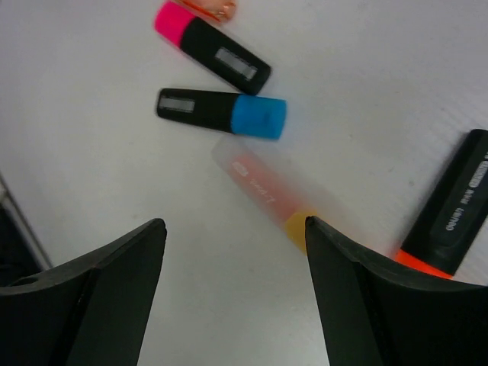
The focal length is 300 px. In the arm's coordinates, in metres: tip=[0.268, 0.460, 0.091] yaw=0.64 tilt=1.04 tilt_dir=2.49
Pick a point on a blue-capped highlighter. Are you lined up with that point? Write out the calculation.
Blue-capped highlighter: pixel (227, 112)
Where the gripper would land if it went straight down: (274, 221)
Gap right in the picture ~ -0.026 m
Gap up in the picture ~ 0.073 m
Picture right, in the arm's axes = (cos(yaw), sin(yaw)) = (cos(0.64), sin(0.64)) = (0.802, 0.597)
Picture up, in the arm's axes = (-sin(yaw), cos(yaw)) = (-0.597, 0.802)
Move = gap right * picture right + gap up * picture up = -0.026 * (0.802, 0.597) + 0.073 * (-0.597, 0.802) = (-0.064, 0.043) m
Goal = tip + move = (0.268, 0.460) + (-0.064, 0.043) = (0.204, 0.503) m
Distance to move = sqrt((-0.064)**2 + 0.043**2) = 0.077 m
Lined up (within 0.02 m)? 0.077 >= 0.02, so no
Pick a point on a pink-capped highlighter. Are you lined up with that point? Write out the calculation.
Pink-capped highlighter: pixel (192, 34)
Where the gripper would land if it went straight down: (274, 221)
Gap right in the picture ~ -0.052 m
Gap up in the picture ~ 0.134 m
Picture right, in the arm's axes = (cos(yaw), sin(yaw)) = (cos(0.64), sin(0.64)) = (0.802, 0.597)
Picture up, in the arm's axes = (-sin(yaw), cos(yaw)) = (-0.597, 0.802)
Move = gap right * picture right + gap up * picture up = -0.052 * (0.802, 0.597) + 0.134 * (-0.597, 0.802) = (-0.122, 0.076) m
Goal = tip + move = (0.268, 0.460) + (-0.122, 0.076) = (0.146, 0.536) m
Distance to move = sqrt((-0.122)**2 + 0.076**2) = 0.144 m
Lined up (within 0.02 m)? 0.144 >= 0.02, so no
